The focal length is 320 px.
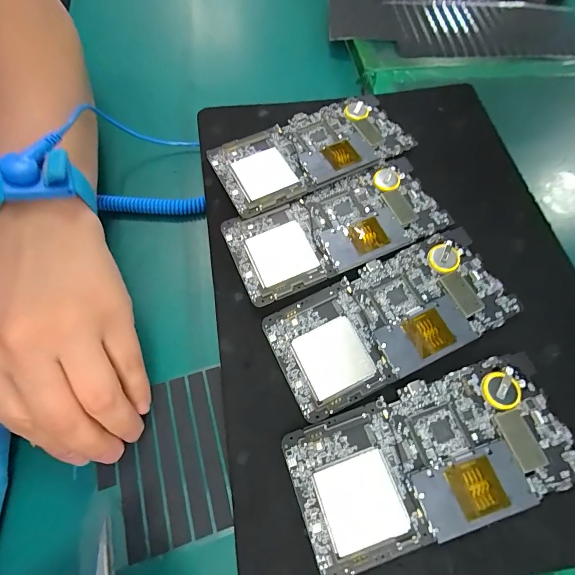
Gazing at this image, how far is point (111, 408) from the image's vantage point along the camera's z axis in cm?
16.6

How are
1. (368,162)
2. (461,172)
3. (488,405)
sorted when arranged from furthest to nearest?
(461,172) > (368,162) > (488,405)

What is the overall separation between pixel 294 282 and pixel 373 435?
105mm

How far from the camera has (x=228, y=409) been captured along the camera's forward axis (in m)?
0.209

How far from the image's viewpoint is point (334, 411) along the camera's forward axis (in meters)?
0.196

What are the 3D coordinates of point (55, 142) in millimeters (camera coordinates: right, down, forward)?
(-129, -80, 181)

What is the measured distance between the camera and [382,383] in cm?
19.9

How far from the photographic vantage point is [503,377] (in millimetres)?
189

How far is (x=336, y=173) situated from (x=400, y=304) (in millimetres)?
110

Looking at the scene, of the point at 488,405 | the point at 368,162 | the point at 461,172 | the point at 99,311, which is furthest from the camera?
the point at 461,172

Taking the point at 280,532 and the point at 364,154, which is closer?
the point at 280,532

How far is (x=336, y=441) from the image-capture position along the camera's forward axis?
7.43 inches

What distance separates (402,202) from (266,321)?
13.3 cm

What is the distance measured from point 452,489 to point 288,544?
0.093m

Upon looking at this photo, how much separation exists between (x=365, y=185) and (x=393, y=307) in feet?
0.322

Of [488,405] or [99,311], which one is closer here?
[99,311]

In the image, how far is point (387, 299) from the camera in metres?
0.217

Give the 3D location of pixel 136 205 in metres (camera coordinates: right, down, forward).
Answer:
(-0.119, -0.065, 0.257)

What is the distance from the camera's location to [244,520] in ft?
0.604

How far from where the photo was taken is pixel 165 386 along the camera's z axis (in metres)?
0.215

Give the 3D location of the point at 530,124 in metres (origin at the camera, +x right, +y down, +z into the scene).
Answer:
(0.304, -0.203, 0.406)

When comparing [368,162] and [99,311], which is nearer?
[99,311]

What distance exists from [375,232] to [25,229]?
0.210m
